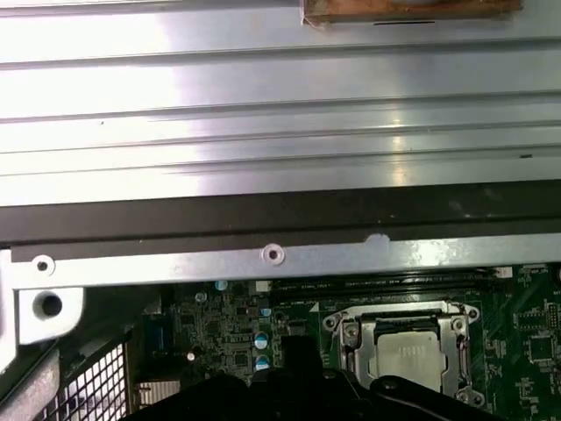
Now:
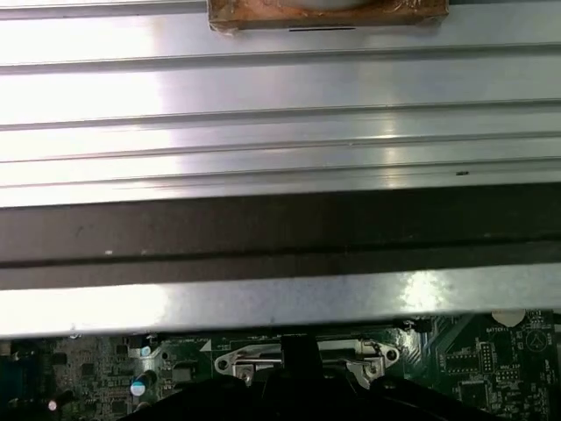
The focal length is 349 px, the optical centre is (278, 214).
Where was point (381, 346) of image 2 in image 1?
[465, 306]
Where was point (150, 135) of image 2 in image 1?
[248, 121]
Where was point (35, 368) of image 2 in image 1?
[168, 327]
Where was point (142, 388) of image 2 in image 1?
[264, 342]
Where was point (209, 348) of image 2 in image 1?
[317, 309]
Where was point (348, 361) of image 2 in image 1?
[438, 318]
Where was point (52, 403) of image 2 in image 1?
[190, 354]
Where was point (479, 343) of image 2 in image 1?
[546, 304]
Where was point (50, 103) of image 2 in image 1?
[157, 92]
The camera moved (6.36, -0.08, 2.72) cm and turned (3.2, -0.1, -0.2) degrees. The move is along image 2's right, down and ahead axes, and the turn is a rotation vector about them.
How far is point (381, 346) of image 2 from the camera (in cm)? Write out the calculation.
In image 1: (465, 306)
Lens distortion: small
Corrected for the turn = (465, 306) rotated by (-3.2, 0.1, 0.2) degrees = (469, 328)
Shift in x = 469 - 381 = 88 px
Pixels from centre = 469 - 278 = 191 px
Depth = (focal length · move right - pixels from centre · move ahead) / shift = (349 · 6.36 - 191 · 2.72) / 88 = (2219.64 - 519.52) / 88 = 1700.12 / 88 = 19.3 cm
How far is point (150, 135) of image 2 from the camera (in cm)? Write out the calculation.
In image 1: (248, 121)
Lens distortion: small
Corrected for the turn = (248, 121) rotated by (-3.2, 0.1, 0.2) degrees = (249, 142)
Shift in x = 249 - 150 = 99 px
Pixels from centre = 249 - 278 = -29 px
Depth = (focal length · move right - pixels from centre · move ahead) / shift = (349 · 6.36 - (-29) · 2.72) / 99 = (2219.64 - (-78.88)) / 99 = 2298.52 / 99 = 23.2 cm
